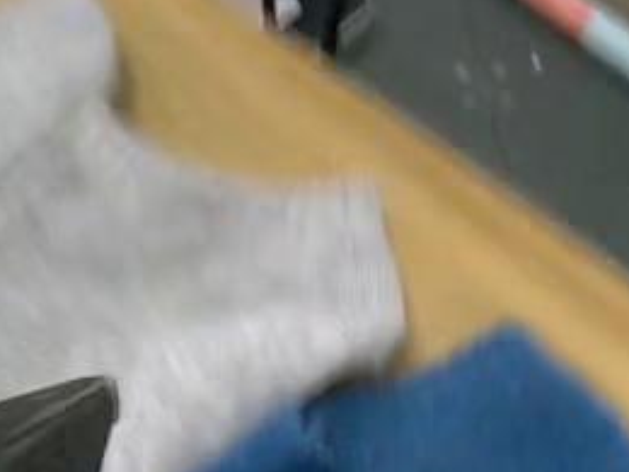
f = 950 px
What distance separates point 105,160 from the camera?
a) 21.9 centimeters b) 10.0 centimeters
a) 21.9 centimeters
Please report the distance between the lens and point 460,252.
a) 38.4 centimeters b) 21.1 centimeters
b) 21.1 centimeters
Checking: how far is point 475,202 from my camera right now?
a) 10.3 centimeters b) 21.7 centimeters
b) 21.7 centimeters
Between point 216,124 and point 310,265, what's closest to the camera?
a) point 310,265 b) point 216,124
a) point 310,265
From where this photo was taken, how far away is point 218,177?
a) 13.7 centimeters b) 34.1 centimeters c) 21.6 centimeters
c) 21.6 centimeters
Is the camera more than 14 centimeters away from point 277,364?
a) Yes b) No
a) Yes
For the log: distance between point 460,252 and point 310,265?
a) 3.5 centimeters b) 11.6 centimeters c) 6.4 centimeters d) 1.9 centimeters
a) 3.5 centimeters
